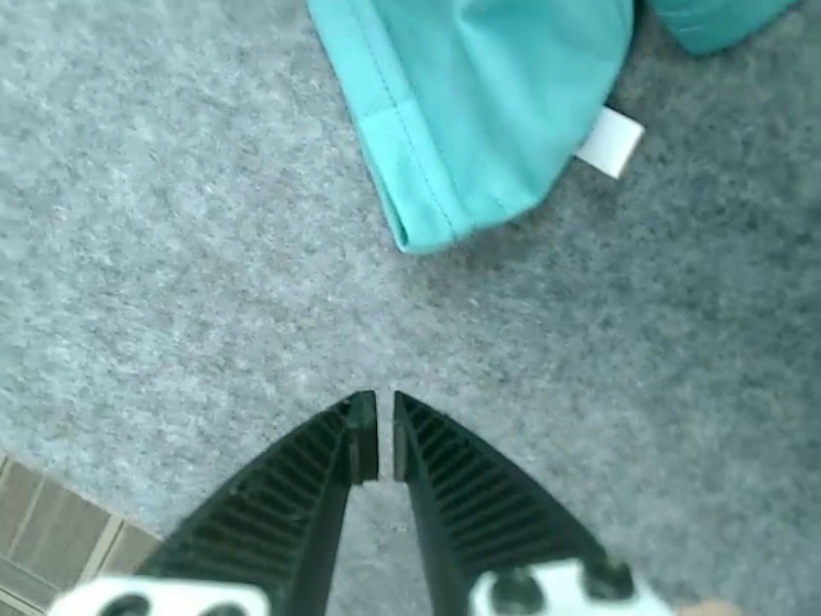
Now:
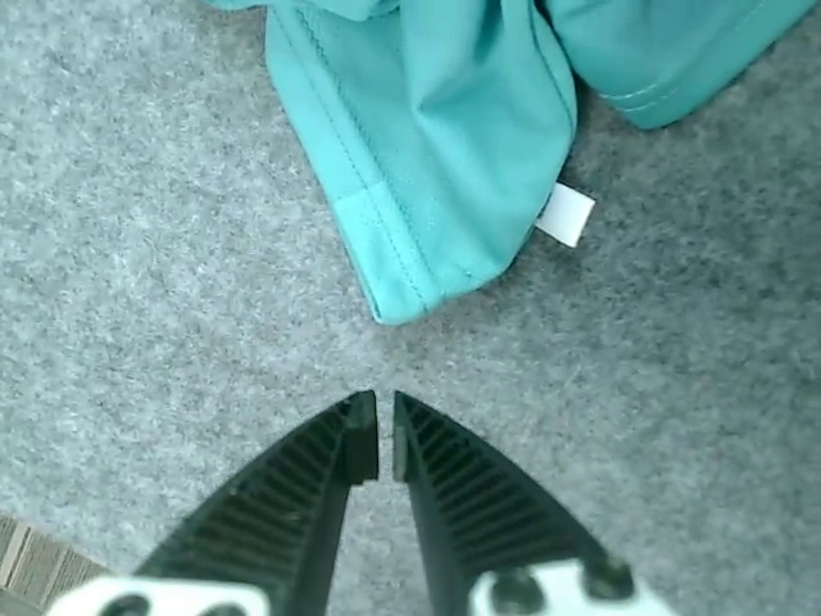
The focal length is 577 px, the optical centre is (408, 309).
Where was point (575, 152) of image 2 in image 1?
[621, 77]
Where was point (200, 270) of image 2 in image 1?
[208, 189]
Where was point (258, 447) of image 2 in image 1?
[265, 383]
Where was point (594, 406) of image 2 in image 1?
[618, 351]
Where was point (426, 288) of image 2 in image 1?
[456, 216]
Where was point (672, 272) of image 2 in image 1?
[710, 213]
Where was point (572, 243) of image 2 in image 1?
[615, 173]
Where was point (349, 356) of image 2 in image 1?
[365, 288]
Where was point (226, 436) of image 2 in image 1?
[231, 371]
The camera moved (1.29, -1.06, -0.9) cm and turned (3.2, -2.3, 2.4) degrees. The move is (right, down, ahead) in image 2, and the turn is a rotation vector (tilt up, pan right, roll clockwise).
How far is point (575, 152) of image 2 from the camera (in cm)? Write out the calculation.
Match in image 1: (621, 77)
Lens distortion: small
Corrected for the turn = (621, 77) rotated by (-3.2, 2.3, -2.4) degrees = (634, 101)
Shift in x = 634 - 575 = 59 px
Pixels from centre = 634 - 408 = 226 px
Depth = (focal length × move right - pixels from centre × move ahead) / shift = (577 × 1.29 - 226 × (-0.9)) / 59 = (744.33 - (-203.4)) / 59 = 947.73 / 59 = 16.1 cm
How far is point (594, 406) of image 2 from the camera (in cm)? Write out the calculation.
Match in image 1: (618, 351)
Lens distortion: small
Corrected for the turn = (618, 351) rotated by (-3.2, 2.3, -2.4) degrees = (648, 375)
Shift in x = 648 - 594 = 54 px
Pixels from centre = 648 - 408 = 240 px
Depth = (focal length × move right - pixels from centre × move ahead) / shift = (577 × 1.29 - 240 × (-0.9)) / 54 = (744.33 - (-216)) / 54 = 960.33 / 54 = 17.8 cm
